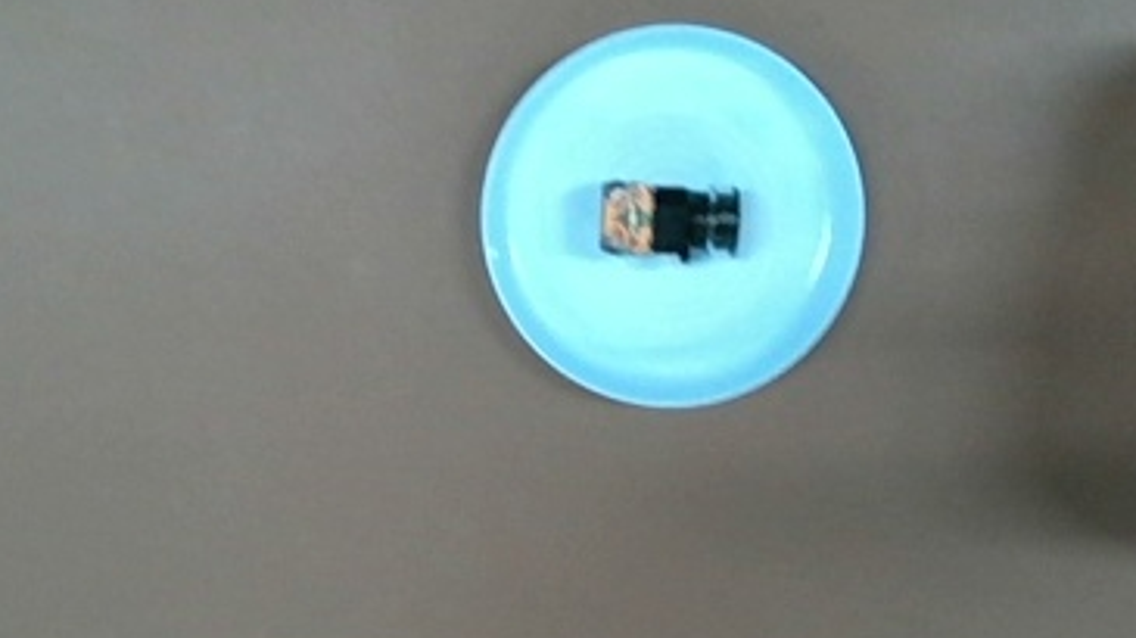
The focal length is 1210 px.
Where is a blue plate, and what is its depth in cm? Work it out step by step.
Position in the image: (667, 104)
Edges: (480, 216), (863, 216)
Size in the image = 863 - 480 = 383 px
True size ≈ 18.8 cm
Depth = focal length · true size / size in the image = 1210 · 18.8 / 383 = 59.4 cm
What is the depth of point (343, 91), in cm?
60.6
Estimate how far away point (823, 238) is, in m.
0.597
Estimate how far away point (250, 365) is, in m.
0.624
